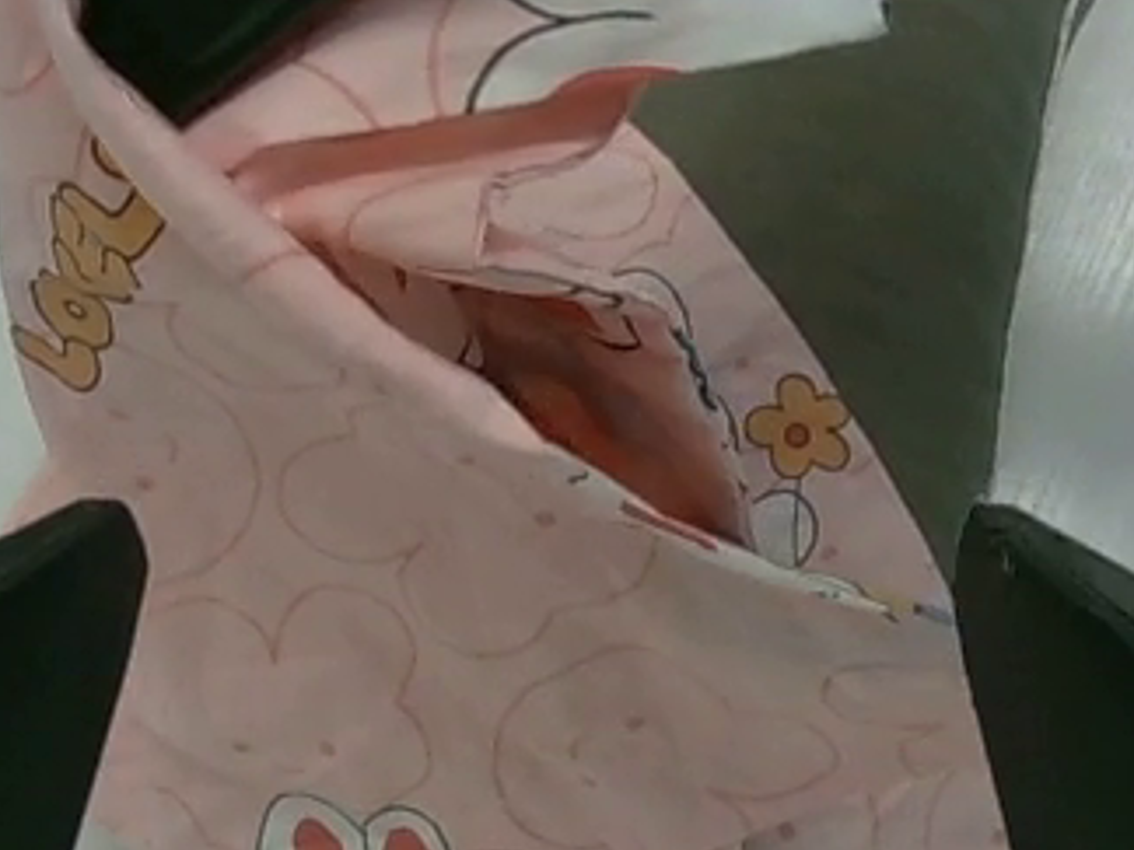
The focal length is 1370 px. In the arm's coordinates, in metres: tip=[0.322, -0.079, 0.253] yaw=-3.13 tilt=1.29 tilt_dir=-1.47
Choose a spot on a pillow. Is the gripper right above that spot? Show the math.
Pillow: pixel (883, 173)
Going straight down, the gripper lands at: (852, 781)
Error right in the picture ≈ 0.027 m
Error up in the picture ≈ 0.165 m
Picture right, in the arm's axes = (cos(yaw), sin(yaw)) = (cos(-3.13), sin(-3.13)) = (-1.000, -0.012)
Picture up, in the arm's axes = (-sin(yaw), cos(yaw)) = (0.012, -1.000)
Move = error right × picture right + error up × picture up = 0.027 × (-1.000, -0.012) + 0.165 × (0.012, -1.000) = (-0.025, -0.165) m
New position = tip + move = (0.322, -0.079) + (-0.025, -0.165) = (0.297, -0.244) m
Distance to move = √((-0.025)² + (-0.165)²) = 0.167 m
Lined up (within 0.02 m)? 0.167 ≥ 0.02, so no
